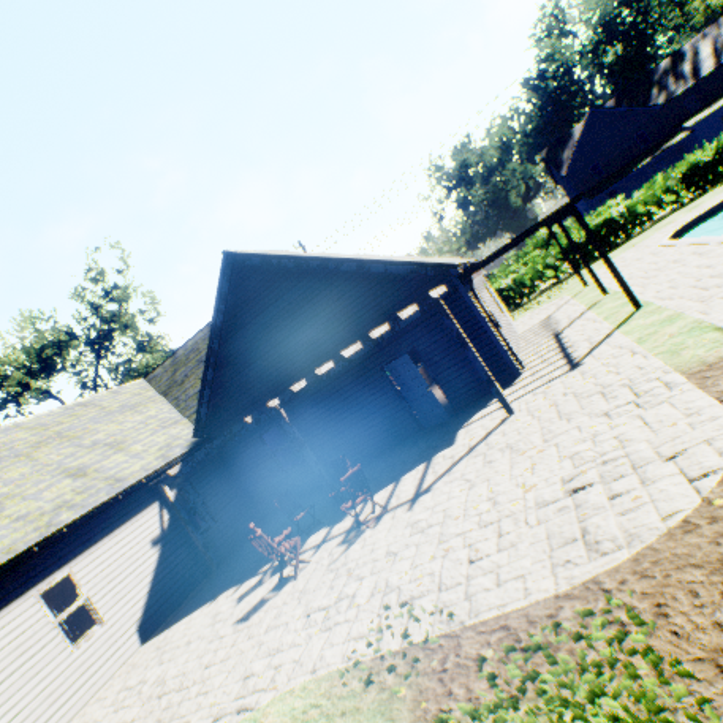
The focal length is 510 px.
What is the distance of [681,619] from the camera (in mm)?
3874

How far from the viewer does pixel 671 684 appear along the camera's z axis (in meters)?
3.42

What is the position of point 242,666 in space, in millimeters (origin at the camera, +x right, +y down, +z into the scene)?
(-1803, 4604, 7164)

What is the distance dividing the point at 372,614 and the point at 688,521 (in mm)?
3734

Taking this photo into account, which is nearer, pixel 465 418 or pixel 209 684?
pixel 209 684

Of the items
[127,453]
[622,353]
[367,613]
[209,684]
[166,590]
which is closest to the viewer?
[367,613]

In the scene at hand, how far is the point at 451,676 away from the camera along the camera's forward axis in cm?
458

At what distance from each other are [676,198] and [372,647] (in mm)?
30318

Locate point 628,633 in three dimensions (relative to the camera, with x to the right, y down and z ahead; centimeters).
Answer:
(202, 210, 400)

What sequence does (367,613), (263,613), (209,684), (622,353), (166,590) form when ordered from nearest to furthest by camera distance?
(367,613) < (209,684) < (263,613) < (622,353) < (166,590)

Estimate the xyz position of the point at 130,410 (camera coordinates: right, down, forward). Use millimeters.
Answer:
(-9287, 1980, 19218)

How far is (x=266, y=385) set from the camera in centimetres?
1638

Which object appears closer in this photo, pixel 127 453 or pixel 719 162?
pixel 127 453

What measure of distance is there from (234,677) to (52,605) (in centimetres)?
631

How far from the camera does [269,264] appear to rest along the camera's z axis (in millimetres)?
15137

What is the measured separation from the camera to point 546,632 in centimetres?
448

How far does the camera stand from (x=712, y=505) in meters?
4.90

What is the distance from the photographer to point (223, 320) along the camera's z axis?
15973 millimetres

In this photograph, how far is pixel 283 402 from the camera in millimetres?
12806

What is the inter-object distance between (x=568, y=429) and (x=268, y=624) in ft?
19.5

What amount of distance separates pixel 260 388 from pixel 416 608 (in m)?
11.4

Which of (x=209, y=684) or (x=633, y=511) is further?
(x=209, y=684)

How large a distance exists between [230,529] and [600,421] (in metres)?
12.0
